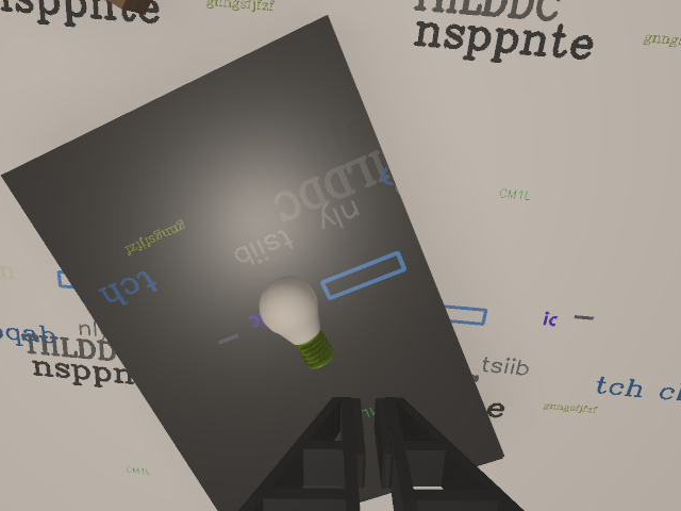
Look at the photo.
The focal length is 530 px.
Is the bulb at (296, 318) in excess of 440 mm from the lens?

No.

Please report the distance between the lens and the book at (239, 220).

227 mm.

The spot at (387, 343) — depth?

248 mm.

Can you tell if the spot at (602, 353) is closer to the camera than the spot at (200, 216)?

No.

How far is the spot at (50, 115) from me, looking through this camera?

240 mm.

